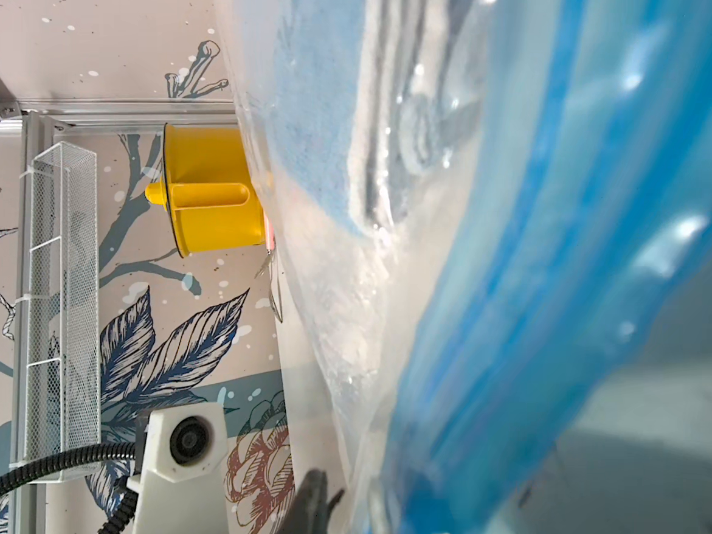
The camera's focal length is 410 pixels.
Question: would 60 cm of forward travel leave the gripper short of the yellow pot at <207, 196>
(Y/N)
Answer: N.

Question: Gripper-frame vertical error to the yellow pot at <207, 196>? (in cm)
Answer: 6.9 cm down.

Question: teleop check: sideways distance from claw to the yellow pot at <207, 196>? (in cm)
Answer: 19.4 cm left.

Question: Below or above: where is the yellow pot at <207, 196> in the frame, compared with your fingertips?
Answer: Above.

